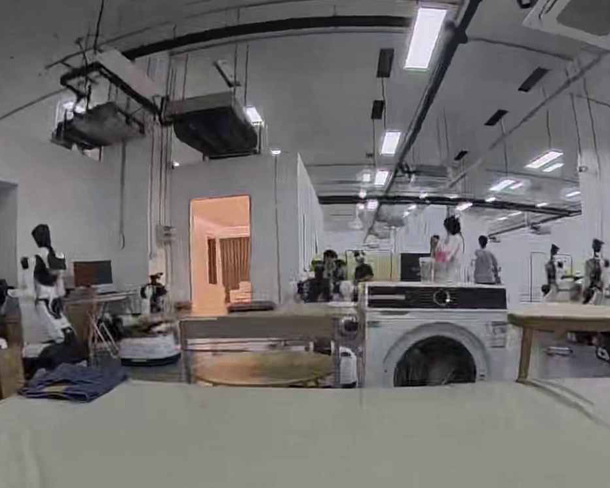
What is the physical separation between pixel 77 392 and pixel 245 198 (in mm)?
5910

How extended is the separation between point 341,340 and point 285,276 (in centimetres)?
480.7

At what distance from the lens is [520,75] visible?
6595 millimetres

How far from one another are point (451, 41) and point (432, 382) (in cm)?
397.8

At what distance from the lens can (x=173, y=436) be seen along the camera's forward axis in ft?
1.990

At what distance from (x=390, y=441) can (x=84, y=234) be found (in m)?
5.869

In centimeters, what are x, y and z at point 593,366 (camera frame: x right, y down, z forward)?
(309.8, 109.0, 304.5)

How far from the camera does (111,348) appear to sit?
3.848m

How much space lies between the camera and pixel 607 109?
521.1 cm

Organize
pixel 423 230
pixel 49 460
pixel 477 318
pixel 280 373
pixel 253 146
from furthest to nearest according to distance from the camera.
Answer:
pixel 423 230, pixel 253 146, pixel 280 373, pixel 477 318, pixel 49 460

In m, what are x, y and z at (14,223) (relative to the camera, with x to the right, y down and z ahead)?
(-3.690, -0.530, 3.926)

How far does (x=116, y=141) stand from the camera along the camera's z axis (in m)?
5.833

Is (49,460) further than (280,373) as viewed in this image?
No

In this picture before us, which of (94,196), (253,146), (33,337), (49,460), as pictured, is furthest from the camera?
(253,146)

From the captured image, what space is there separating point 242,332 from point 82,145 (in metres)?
5.779

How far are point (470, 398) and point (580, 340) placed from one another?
4.780m

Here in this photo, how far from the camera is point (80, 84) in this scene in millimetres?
4604

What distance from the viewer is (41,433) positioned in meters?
0.562

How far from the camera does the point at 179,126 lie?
535.6 centimetres

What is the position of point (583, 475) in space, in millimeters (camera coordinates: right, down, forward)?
(433, 319, 382)

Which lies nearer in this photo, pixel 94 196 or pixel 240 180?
pixel 94 196

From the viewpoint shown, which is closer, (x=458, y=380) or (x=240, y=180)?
(x=458, y=380)

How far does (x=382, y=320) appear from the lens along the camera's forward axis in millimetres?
1361
